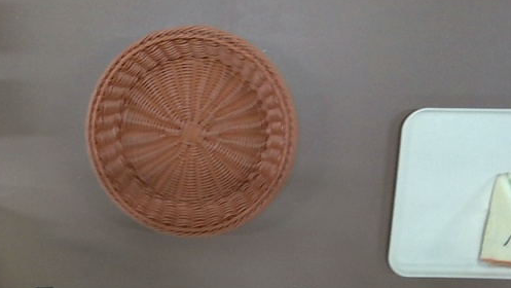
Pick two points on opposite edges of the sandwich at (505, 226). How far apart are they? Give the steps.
Real span ≈ 14.7 cm
Endpoints: (505, 173), (505, 264)
Span in pixels = 264 − 173 = 91 px
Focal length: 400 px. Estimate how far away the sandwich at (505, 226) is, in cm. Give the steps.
Depth = focal length × real span / span in pixels = 400 × 14.7 / 91 = 64.6 cm
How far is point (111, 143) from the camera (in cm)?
58.9
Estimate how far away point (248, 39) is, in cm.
57.6
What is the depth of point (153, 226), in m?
0.580
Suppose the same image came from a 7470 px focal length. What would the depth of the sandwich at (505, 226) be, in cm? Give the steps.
Depth = focal length × real span / span in pixels = 7470 × 14.7 / 91 = 1206.7 cm
